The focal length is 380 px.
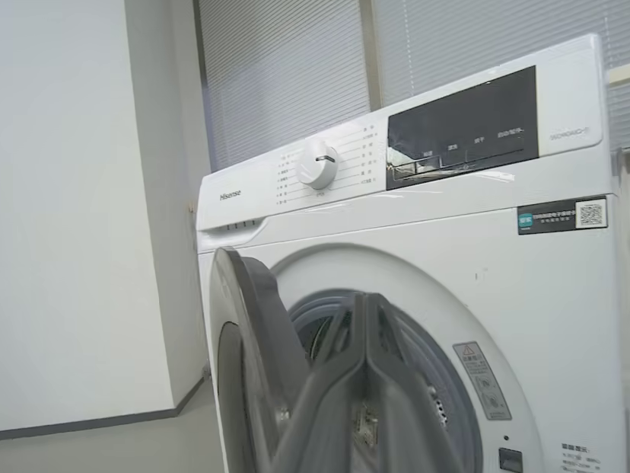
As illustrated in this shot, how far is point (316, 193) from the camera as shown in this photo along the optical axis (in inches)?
18.03

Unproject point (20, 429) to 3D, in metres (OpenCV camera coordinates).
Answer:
(-1.236, 0.815, 1.624)

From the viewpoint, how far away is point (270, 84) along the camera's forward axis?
189.0 cm

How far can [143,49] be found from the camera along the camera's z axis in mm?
1853

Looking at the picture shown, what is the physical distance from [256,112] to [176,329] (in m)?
1.139

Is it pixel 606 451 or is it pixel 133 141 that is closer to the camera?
pixel 606 451

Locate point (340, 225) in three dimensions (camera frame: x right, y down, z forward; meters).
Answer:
(0.030, -0.012, 0.426)

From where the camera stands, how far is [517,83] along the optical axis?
29.7cm

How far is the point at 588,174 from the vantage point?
0.844 ft

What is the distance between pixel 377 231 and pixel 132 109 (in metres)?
1.686

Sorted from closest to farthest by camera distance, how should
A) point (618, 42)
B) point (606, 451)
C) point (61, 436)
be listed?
point (606, 451)
point (618, 42)
point (61, 436)

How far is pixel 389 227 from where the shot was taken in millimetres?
381

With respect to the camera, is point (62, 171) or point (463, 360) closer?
point (463, 360)

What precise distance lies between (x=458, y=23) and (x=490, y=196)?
3.618 ft

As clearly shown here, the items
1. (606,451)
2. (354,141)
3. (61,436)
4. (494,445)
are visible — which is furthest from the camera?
(61,436)

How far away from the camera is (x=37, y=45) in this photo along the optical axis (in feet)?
5.385

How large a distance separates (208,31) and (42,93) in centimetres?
96.0

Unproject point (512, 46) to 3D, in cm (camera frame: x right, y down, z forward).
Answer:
(60.2, -58.2, 106.9)

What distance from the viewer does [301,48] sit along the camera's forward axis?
5.685 ft

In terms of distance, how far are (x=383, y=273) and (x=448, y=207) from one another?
10.6cm

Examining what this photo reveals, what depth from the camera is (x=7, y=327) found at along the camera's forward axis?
1.645 meters

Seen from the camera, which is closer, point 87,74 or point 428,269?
point 428,269

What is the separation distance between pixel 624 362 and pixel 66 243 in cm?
192.1
